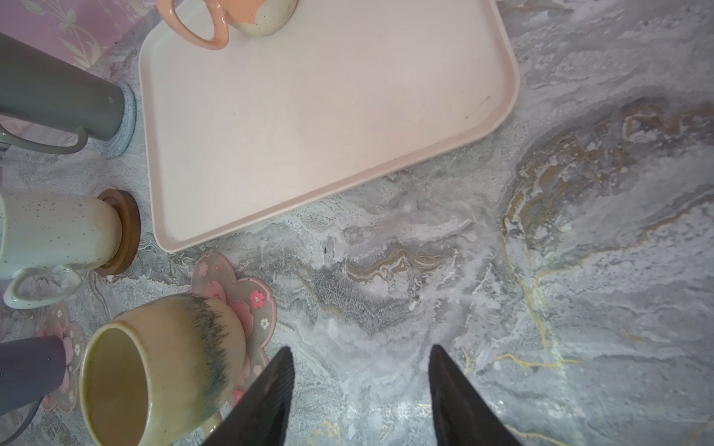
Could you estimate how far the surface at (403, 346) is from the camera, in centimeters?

19.0 cm

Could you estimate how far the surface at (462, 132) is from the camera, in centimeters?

18.1 cm

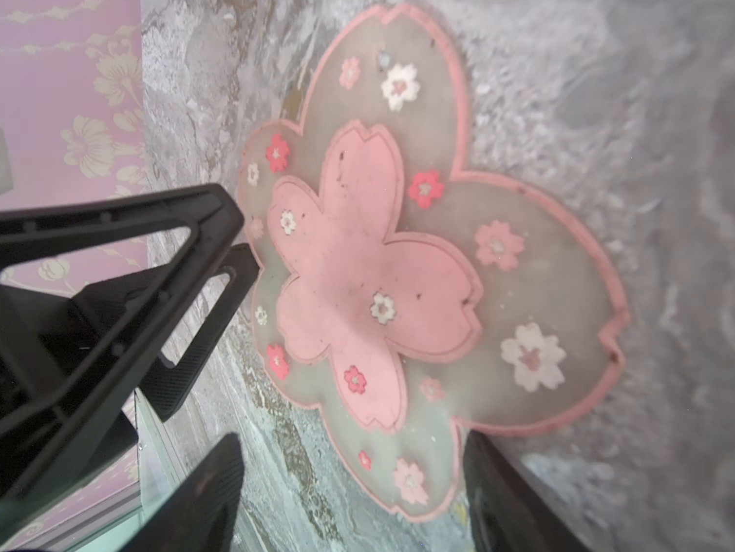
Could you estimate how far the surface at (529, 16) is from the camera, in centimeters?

7.1 cm

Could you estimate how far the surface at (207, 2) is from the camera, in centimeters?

15.5 cm

